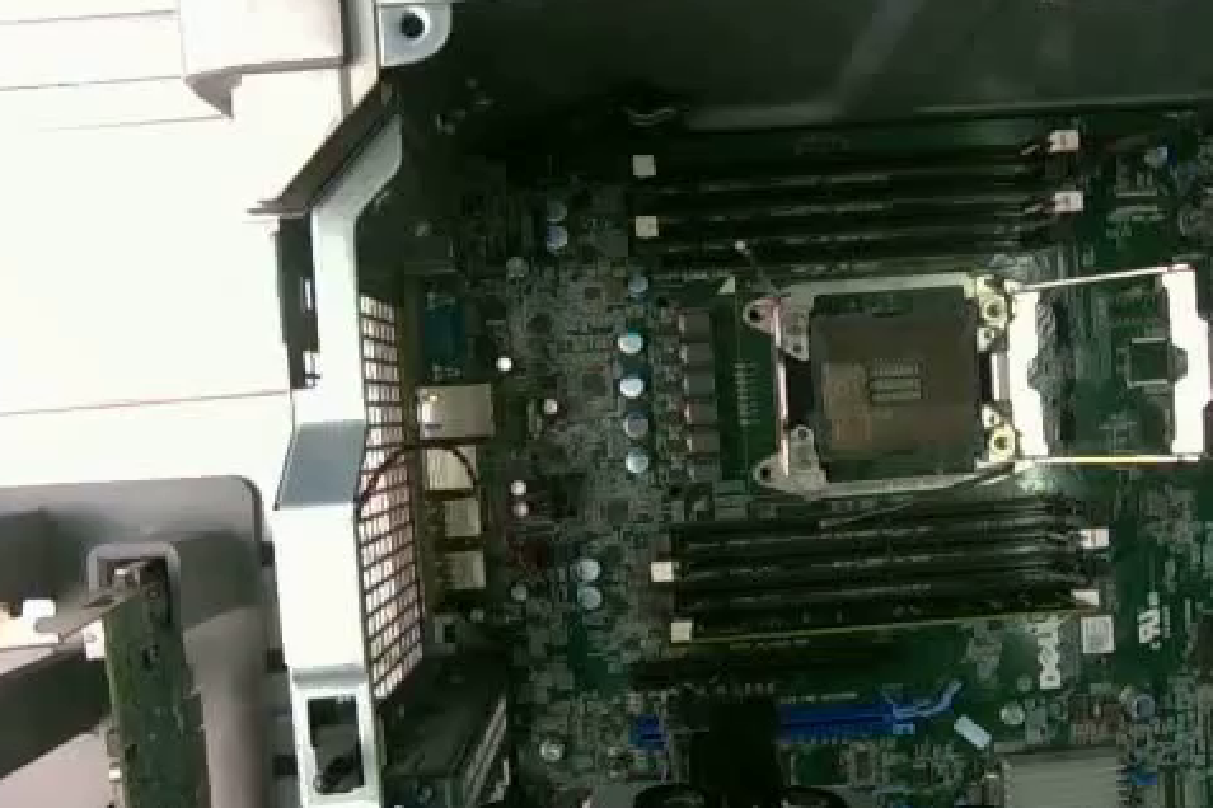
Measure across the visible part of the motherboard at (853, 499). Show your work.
Physical span ≈ 23.4 cm
Opposite edges: (842, 129), (862, 790)
Span in pixels = √((862 − 842)² + (790 − 129)²) = 661 px
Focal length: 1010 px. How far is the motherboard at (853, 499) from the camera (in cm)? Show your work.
Depth = focal length × physical span / span in pixels = 1010 × 23.4 / 661 = 35.8 cm
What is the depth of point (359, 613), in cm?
20.2
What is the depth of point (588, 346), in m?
0.351
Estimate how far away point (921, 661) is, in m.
0.357
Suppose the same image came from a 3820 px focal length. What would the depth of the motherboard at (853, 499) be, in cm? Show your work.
Depth = focal length × physical span / span in pixels = 3820 × 23.4 / 661 = 135.2 cm
